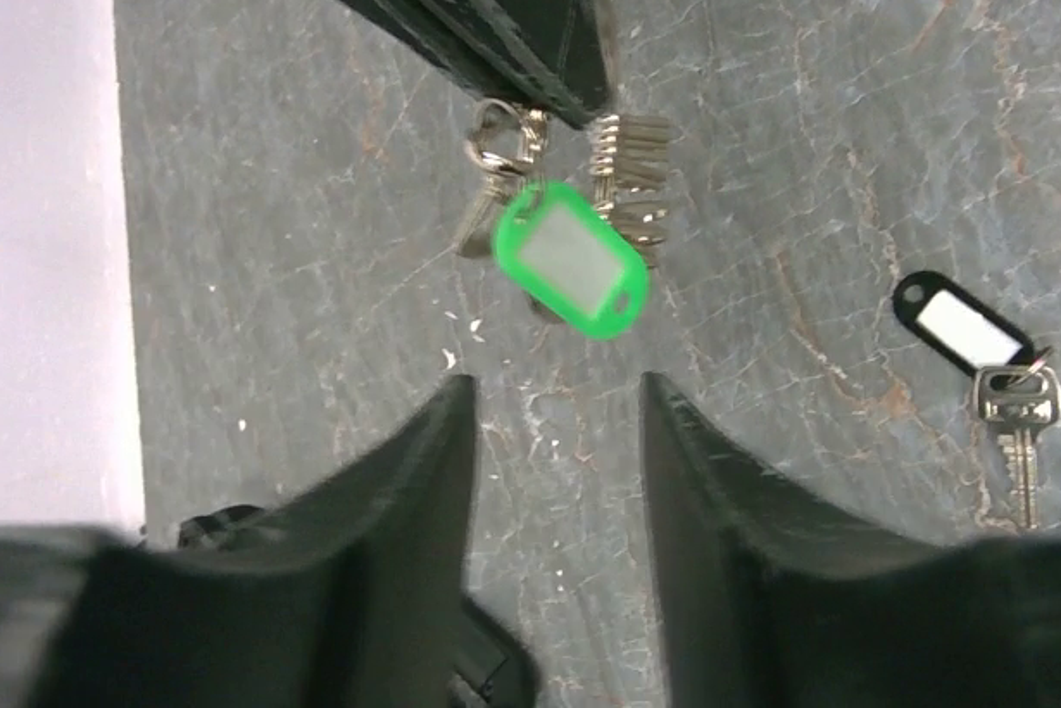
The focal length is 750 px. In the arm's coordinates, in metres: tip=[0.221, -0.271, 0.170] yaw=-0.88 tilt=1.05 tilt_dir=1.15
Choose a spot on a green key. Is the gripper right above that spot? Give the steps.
Green key: at (563, 251)
Where the gripper would land: (823, 346)
Gap right in the image ≈ 0.005 m (measured parallel to the ground, though from here the point appears left of the landing spot)
Gap up in the image ≈ 0.027 m
Image right, in the arm's axes = (cos(yaw), sin(yaw)) = (cos(-0.88), sin(-0.88)) = (0.637, -0.771)
Image up, in the arm's axes = (-sin(yaw), cos(yaw)) = (0.771, 0.637)
Move = gap right · image right + gap up · image up = 0.005 · (0.637, -0.771) + 0.027 · (0.771, 0.637) = (0.024, 0.013) m
Target = tip + move = (0.221, -0.271) + (0.024, 0.013) = (0.245, -0.258) m
Length of the move = √(0.024² + 0.013²) = 0.027 m
Lined up (within 0.02 m)? 0.027 ≥ 0.02, so no
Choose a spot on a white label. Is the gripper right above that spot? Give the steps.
White label: at (960, 327)
Where the gripper would land: (823, 346)
Gap right in the image ≈ 0.045 m
Gap up in the image ≈ 0.008 m
Image right, in the arm's axes = (cos(yaw), sin(yaw)) = (cos(-0.88), sin(-0.88)) = (0.637, -0.771)
Image up, in the arm's axes = (-sin(yaw), cos(yaw)) = (0.771, 0.637)
Move = gap right · image right + gap up · image up = 0.045 · (0.637, -0.771) + 0.008 · (0.771, 0.637) = (0.035, -0.030) m
Target = tip + move = (0.221, -0.271) + (0.035, -0.030) = (0.256, -0.301) m
Length of the move = √(0.035² + (-0.030)²) = 0.046 m
Lined up (within 0.02 m)? 0.046 ≥ 0.02, so no
